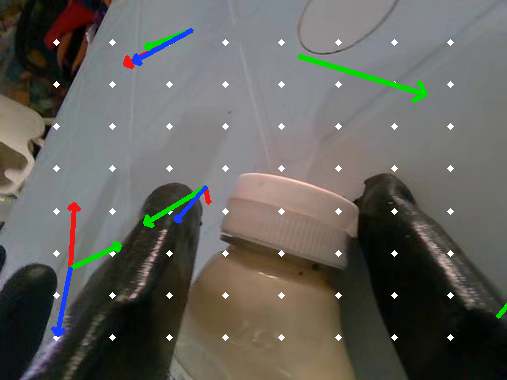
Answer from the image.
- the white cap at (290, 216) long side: 38 millimeters
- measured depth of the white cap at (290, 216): 83 millimeters
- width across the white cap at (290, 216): 19 millimeters
